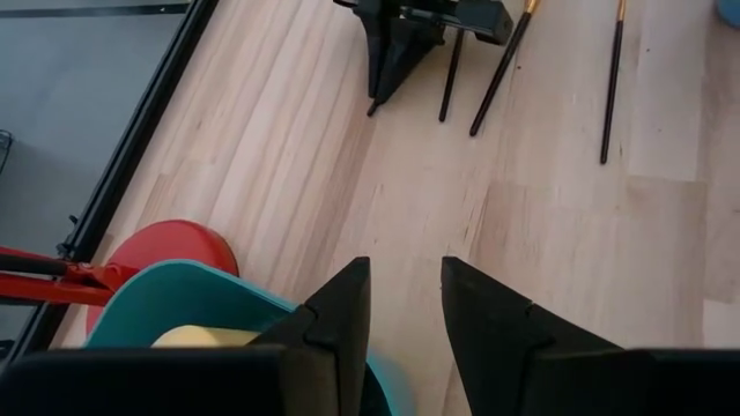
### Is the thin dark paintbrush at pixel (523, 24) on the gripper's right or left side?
right

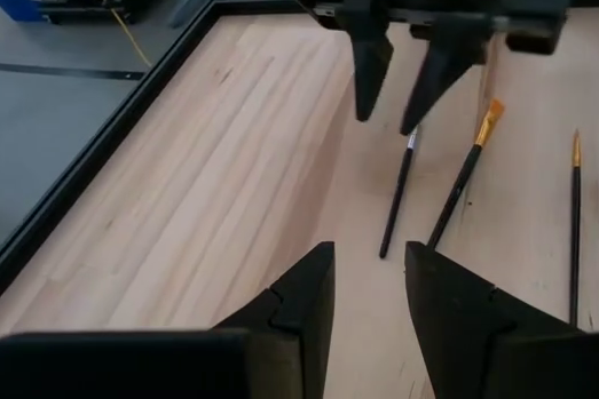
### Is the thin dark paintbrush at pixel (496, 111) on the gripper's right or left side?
right

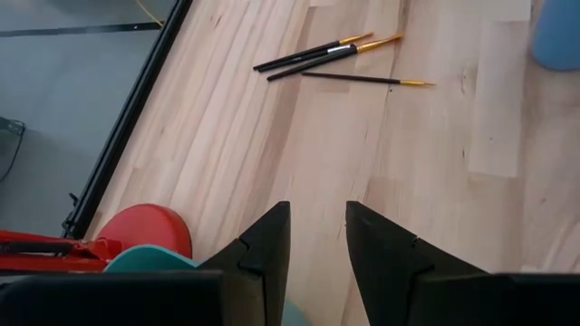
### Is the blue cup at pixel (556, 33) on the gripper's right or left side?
right

